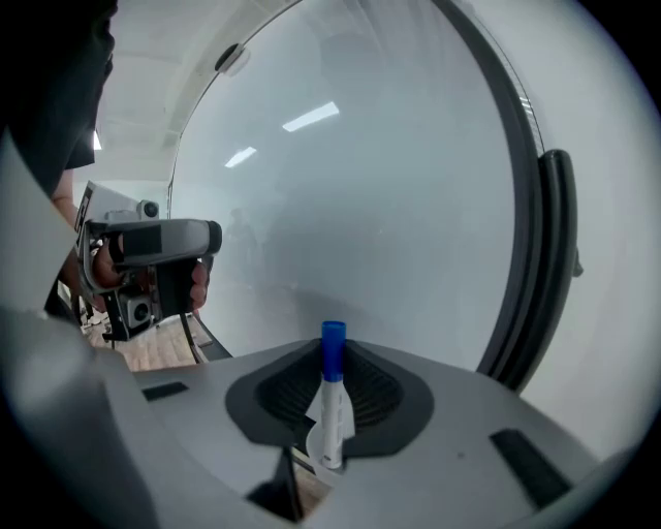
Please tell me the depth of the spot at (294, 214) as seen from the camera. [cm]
14.5 cm
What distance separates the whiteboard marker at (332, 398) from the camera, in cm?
10.2 cm
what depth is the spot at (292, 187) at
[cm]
14.2 cm
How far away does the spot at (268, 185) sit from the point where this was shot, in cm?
16.0 cm
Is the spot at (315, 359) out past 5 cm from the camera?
yes
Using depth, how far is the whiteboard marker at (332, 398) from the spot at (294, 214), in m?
0.165 m
